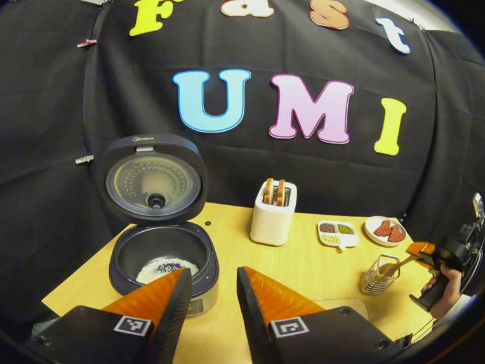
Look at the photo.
5cm wide hole, the toaster pass or not
A. Yes
B. No
Answer: B
Could you estimate how far the small divided dish is from the camera?
A. 63.5cm
B. 44.3cm
Answer: A
